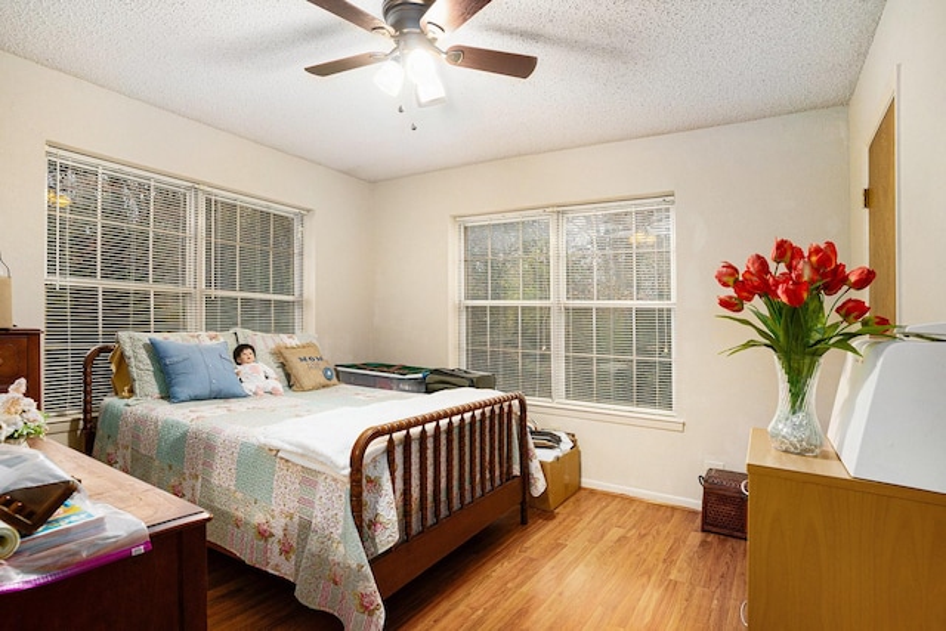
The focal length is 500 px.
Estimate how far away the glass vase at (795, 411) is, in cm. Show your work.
Endpoints: (815, 359), (805, 456)
Actual size ≈ 26.2 cm
Size in the image = √((815 − 805)² + (456 − 359)²) = 98 px
Distance from the camera = focal length × actual size ÷ size in the image = 500 × 26.2 ÷ 98 = 133.7 cm
